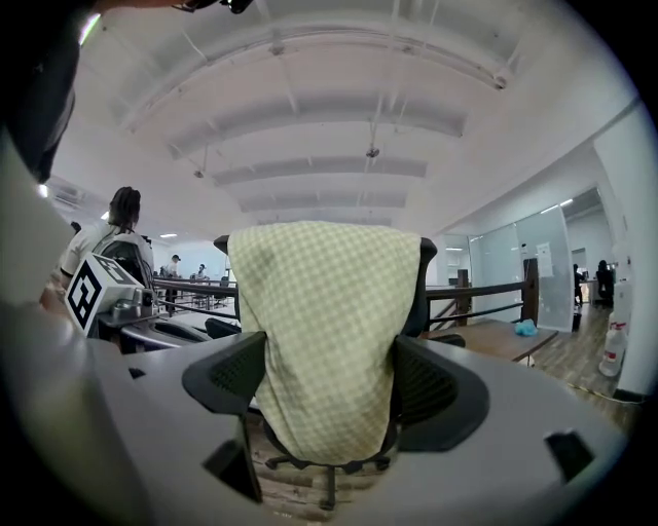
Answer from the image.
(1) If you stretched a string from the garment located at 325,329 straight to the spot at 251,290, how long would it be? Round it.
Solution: 2 inches
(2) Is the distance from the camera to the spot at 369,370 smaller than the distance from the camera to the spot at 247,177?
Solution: yes
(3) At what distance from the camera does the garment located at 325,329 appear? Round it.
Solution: 3 inches
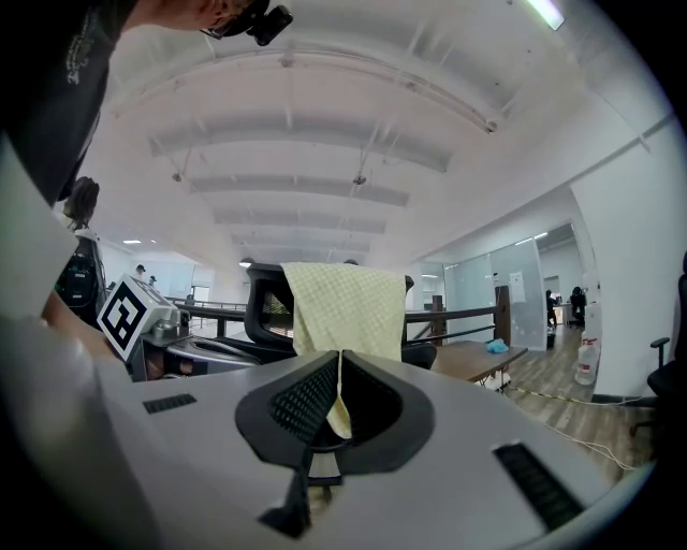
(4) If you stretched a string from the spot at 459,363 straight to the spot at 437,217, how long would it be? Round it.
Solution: 116 inches
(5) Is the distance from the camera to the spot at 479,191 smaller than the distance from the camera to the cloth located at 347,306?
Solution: no
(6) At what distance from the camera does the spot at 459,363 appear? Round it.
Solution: 31 inches
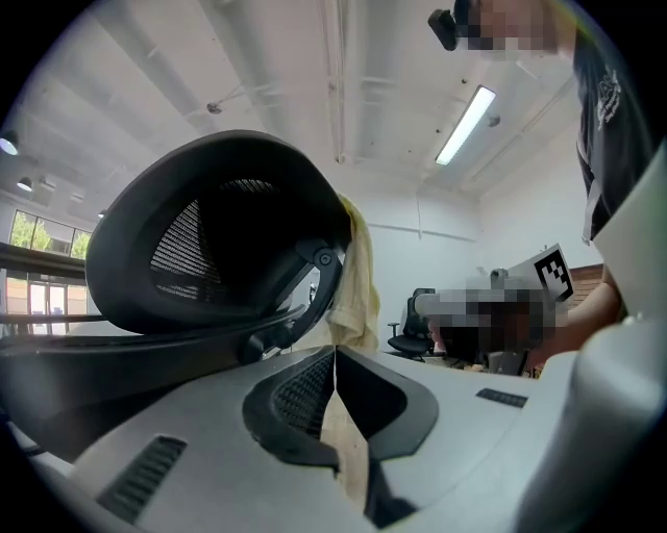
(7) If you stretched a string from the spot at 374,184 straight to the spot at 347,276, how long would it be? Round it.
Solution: 117 inches
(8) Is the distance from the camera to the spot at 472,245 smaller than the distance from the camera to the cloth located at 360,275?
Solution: no
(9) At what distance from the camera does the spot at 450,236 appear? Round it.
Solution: 96 inches
